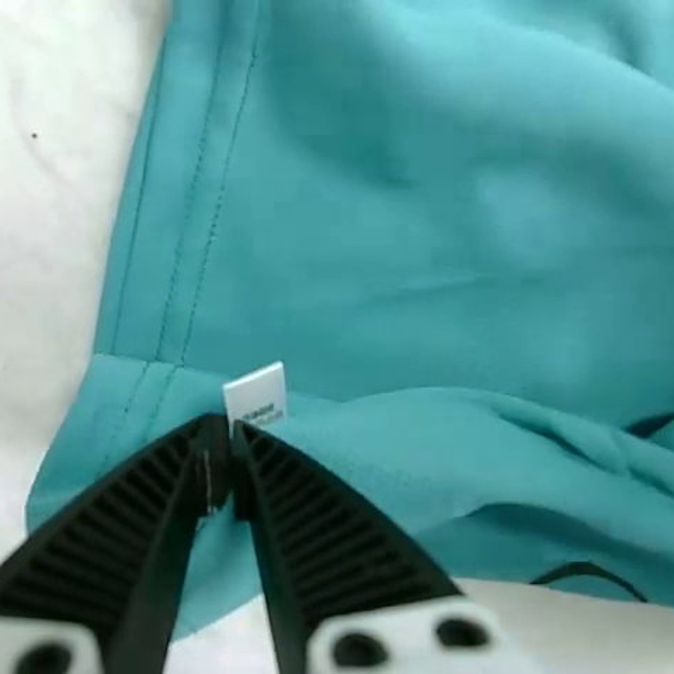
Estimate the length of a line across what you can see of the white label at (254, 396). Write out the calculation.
Actual size ~ 1.7 cm
Edges: (223, 404), (286, 389)
Size in pixels = sqrt((286 - 223)**2 + (404 - 389)**2) = 65 px
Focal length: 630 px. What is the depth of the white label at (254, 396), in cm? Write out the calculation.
Distance from the camera = focal length * actual size / size in pixels = 630 * 1.7 / 65 = 16.5 cm
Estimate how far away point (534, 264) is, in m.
0.153
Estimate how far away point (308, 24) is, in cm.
13.7
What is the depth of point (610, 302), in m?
0.156
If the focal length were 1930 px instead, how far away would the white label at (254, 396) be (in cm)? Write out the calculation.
Distance from the camera = focal length * actual size / size in pixels = 1930 * 1.7 / 65 = 50.5 cm
